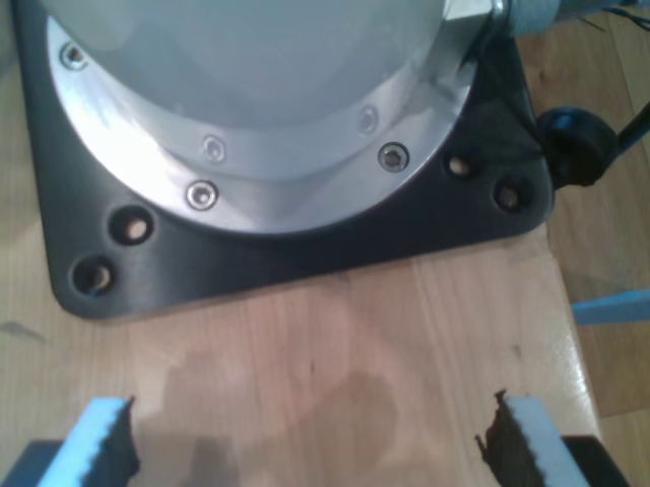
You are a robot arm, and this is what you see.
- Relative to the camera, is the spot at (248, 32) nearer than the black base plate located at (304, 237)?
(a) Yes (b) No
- (a) Yes
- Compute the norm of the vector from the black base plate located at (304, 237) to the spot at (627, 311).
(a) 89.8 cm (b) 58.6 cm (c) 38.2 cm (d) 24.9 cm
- (b) 58.6 cm
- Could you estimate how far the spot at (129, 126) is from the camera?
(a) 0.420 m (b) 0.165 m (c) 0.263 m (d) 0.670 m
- (b) 0.165 m
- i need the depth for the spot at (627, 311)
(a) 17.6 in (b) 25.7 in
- (b) 25.7 in
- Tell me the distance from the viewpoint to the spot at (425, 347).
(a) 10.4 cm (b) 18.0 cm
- (b) 18.0 cm
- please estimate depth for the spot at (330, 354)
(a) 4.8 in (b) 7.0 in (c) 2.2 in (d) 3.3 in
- (b) 7.0 in
